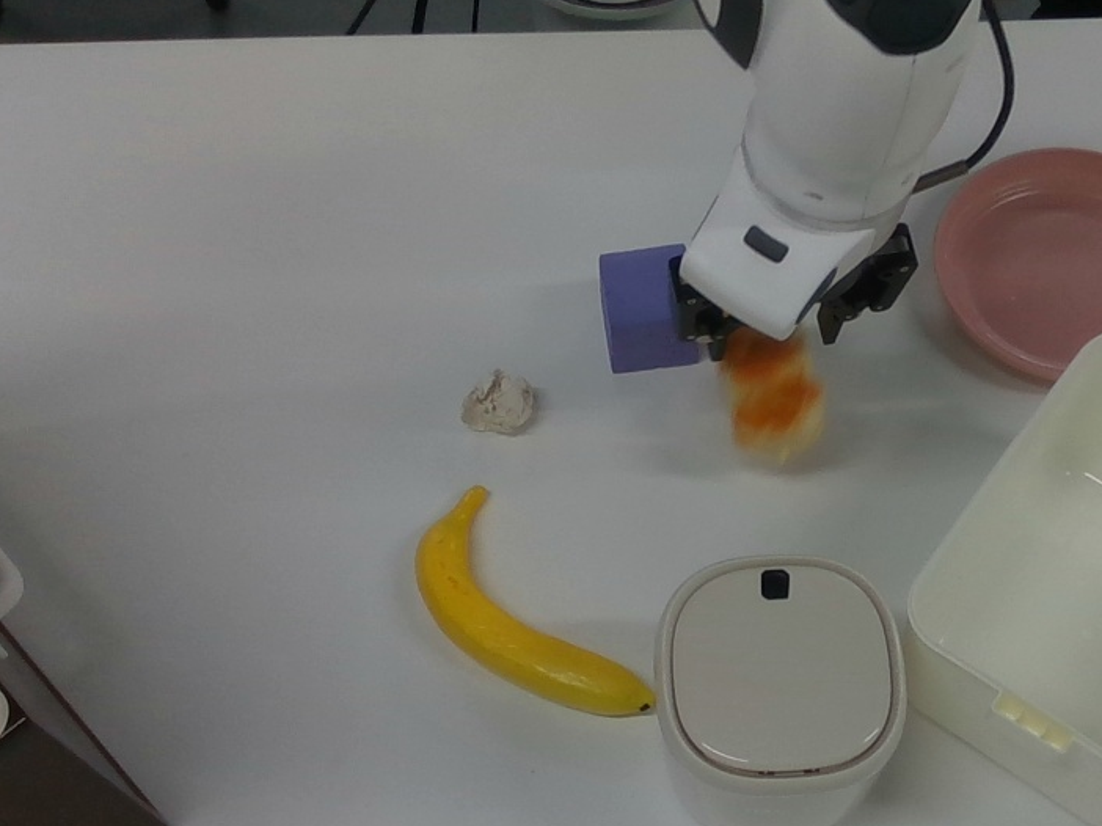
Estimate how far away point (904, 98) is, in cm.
56.9
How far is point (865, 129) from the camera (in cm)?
58.6
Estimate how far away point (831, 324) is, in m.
0.86
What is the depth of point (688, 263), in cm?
67.1
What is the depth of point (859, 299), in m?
0.84
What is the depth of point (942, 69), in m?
0.56
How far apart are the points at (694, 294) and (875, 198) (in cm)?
15.4
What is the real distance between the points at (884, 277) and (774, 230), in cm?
13.8
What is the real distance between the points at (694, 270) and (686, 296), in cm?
10.0
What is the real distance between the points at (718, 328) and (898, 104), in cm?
26.8
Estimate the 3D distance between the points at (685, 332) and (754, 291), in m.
0.16
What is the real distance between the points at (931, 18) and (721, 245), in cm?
15.9
